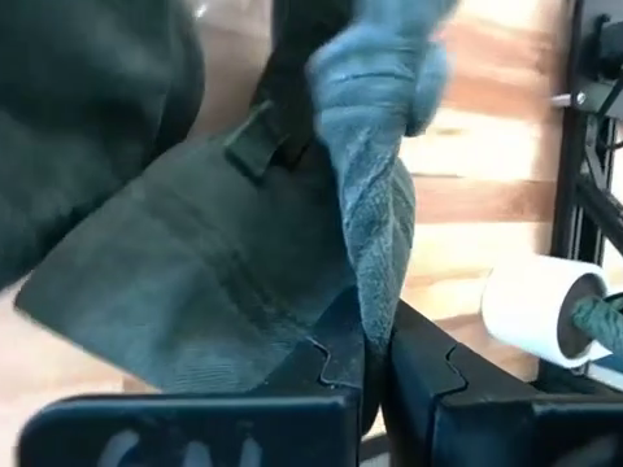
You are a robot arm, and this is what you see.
From where the picture was taken, the surface at (201, 91) is about twenty-five centimetres away.
Straight-line distance, the surface at (225, 114) to the surface at (36, 104): ten centimetres.
The estimated distance from the surface at (480, 286) to the surface at (201, 91) is thirty centimetres.
Judging by eye, the surface at (197, 22) is twenty-five centimetres from the camera.
The image puts the surface at (121, 440) at a depth of four centimetres.
Straight-line distance, the surface at (68, 48) to the surface at (197, 22): eight centimetres.
Depth comparison of the surface at (480, 286) and the surface at (36, 104): the farther is the surface at (480, 286).
Comparing the surface at (225, 114) with the surface at (68, 48), the object at greater depth is the surface at (225, 114).
